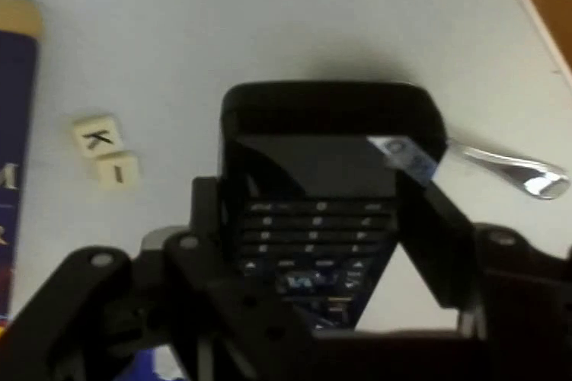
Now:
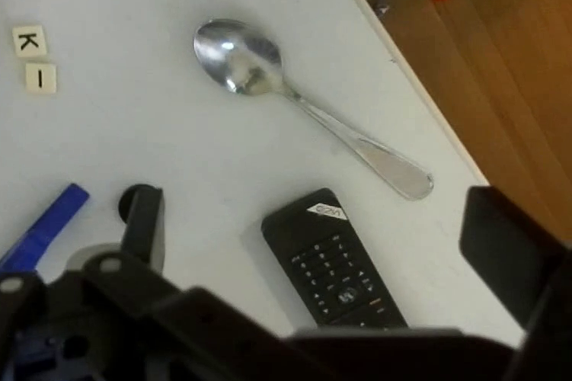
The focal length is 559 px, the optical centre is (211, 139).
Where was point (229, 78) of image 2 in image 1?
hidden
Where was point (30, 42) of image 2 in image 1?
[100, 140]
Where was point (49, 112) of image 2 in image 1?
[128, 200]
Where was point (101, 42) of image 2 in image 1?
[190, 119]
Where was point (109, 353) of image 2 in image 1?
on the gripper
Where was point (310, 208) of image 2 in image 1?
hidden
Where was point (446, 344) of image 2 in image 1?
on the gripper
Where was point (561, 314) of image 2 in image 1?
on the gripper
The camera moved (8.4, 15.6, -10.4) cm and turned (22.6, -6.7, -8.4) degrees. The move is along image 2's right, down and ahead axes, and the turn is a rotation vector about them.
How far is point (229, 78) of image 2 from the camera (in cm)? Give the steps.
In image 1: hidden, so can't triangulate
Depth ≈ 34.2 cm
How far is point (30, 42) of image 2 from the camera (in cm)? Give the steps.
In image 1: (100, 140)
Lens distortion: small
Without the rotation = (100, 140) rotated by (-22.6, 6.7, 8.4) degrees = (146, 357)
Disparity in y = 357 - 42 = 315 px
Pixels from centre = 357 - 139 = 218 px
Depth = (focal length · move down - pixels from centre · move ahead) / disparity = (559 · 15.6 - 218 · (-10.4)) / 315 = (8720.4 - (-2267.2)) / 315 = 10987.6 / 315 = 34.9 cm
